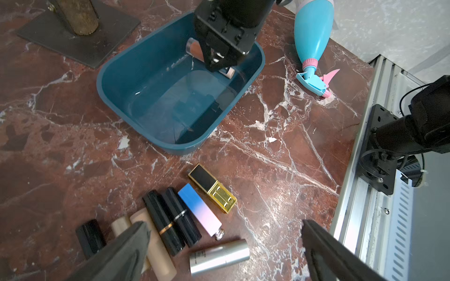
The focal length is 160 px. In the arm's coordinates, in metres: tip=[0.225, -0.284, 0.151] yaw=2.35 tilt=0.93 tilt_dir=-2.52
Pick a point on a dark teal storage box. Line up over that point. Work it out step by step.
Dark teal storage box: pixel (172, 100)
Going straight down, the gripper lands at: (205, 223)
Error right in the image ≈ -0.065 m
Error up in the image ≈ 0.184 m
Image right, in the arm's axes = (cos(yaw), sin(yaw)) = (cos(2.35), sin(2.35)) = (-0.703, 0.711)
Image up, in the arm's axes = (-sin(yaw), cos(yaw)) = (-0.711, -0.703)
Move = error right × image right + error up × image up = -0.065 × (-0.703, 0.711) + 0.184 × (-0.711, -0.703) = (-0.085, -0.176) m
Target = tip + move = (0.225, -0.284) + (-0.085, -0.176) = (0.140, -0.460) m
Distance to move = √((-0.085)² + (-0.176)²) = 0.195 m
Lined up to begin with (within 0.02 m)? 0.195 ≥ 0.02, so no
